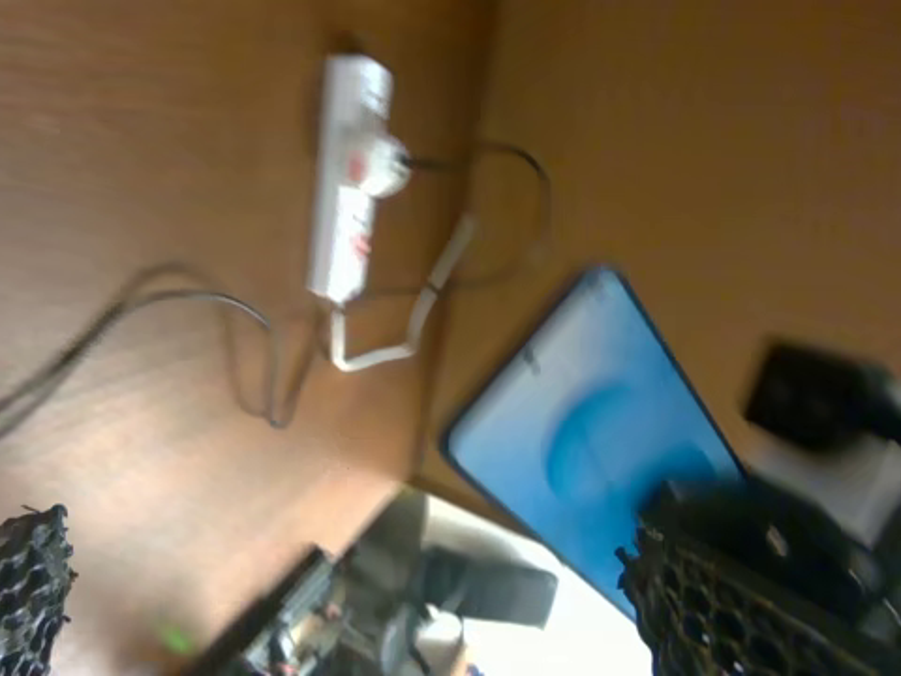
Does the TCP fall short of the phone after 40 mm along its heading? Write 1 for yes and 0 for no.
1
Must the end effector translate rightward to align with the phone? Write 1 for yes and 0 for no.
1
